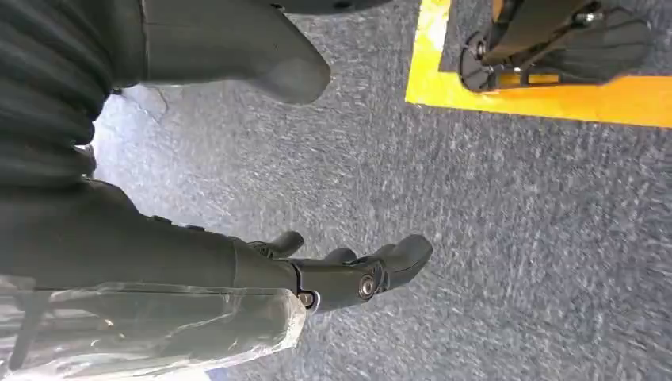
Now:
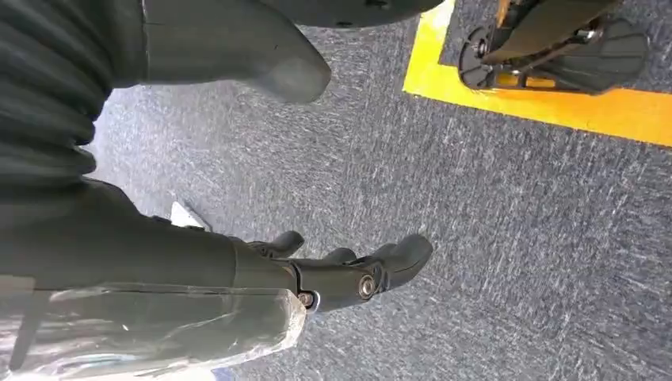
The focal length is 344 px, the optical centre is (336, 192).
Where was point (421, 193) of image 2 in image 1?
[432, 201]
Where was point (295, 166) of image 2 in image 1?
[304, 186]
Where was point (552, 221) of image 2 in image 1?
[572, 218]
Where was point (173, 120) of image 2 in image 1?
[182, 152]
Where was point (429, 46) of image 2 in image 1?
[428, 55]
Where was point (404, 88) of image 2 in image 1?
[407, 99]
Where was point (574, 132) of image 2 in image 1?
[584, 124]
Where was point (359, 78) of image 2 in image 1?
[361, 93]
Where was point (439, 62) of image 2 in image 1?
[439, 70]
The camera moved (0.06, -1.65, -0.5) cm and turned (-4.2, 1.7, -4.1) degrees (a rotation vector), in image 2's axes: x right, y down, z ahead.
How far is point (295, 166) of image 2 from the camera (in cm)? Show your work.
In image 1: (304, 186)
Lens distortion: small
Without the rotation = (304, 186) rotated by (4.2, -1.7, 4.1) degrees = (295, 158)
Disparity in y = 158 - 166 = -8 px, too small to triangulate
Estimated depth ≈ 72.7 cm
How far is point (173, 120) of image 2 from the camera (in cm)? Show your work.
In image 1: (182, 152)
Lens distortion: small
Without the rotation = (182, 152) rotated by (4.2, -1.7, 4.1) degrees = (172, 114)
Disparity in y = 114 - 120 = -6 px, too small to triangulate
Estimated depth ≈ 108.9 cm
